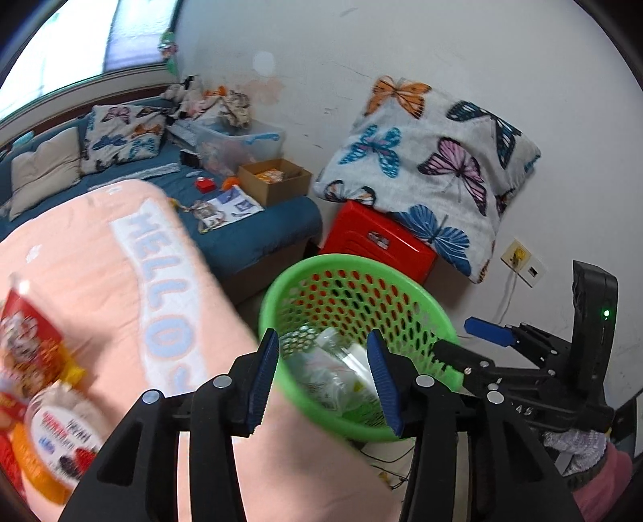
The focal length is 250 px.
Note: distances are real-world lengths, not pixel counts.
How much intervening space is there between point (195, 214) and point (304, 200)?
1.544ft

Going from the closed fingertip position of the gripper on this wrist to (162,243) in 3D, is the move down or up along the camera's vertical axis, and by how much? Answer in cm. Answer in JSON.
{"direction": "up", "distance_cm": 7.8}

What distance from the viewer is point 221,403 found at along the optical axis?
65mm

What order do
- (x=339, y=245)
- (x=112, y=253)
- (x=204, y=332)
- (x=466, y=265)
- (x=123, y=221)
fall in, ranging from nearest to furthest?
(x=204, y=332), (x=112, y=253), (x=123, y=221), (x=466, y=265), (x=339, y=245)

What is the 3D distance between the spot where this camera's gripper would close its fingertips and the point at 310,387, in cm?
27.9

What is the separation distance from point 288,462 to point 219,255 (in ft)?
2.284

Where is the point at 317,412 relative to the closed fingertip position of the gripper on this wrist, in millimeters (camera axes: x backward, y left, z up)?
(-67, 3, -90)

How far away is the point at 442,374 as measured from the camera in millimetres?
292

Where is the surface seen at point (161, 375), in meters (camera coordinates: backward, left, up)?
(-0.182, 0.149, -0.095)

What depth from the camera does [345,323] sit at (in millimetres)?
456

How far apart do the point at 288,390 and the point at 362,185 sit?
575 millimetres

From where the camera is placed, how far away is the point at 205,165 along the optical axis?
1.067m

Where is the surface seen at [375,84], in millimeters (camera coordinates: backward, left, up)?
(-605, -174, 601)

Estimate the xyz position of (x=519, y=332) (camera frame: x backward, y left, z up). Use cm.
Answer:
(-17.7, -19.2, -5.7)

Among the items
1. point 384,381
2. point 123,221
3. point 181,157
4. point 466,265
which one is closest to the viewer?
point 384,381

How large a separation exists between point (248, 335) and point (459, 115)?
682 millimetres

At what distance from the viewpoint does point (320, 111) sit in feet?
2.890

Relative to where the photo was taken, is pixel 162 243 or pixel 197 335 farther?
pixel 162 243

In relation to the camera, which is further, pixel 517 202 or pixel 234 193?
pixel 234 193

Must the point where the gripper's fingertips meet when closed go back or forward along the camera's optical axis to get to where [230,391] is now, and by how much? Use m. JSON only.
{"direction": "back", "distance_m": 0.059}

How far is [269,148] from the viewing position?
1027 millimetres

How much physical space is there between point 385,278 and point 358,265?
51 millimetres

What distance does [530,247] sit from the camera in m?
0.597

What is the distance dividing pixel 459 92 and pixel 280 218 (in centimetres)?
79.6

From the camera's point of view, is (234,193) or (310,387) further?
(234,193)

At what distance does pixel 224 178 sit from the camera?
3.327ft

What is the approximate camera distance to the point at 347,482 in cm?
15.5
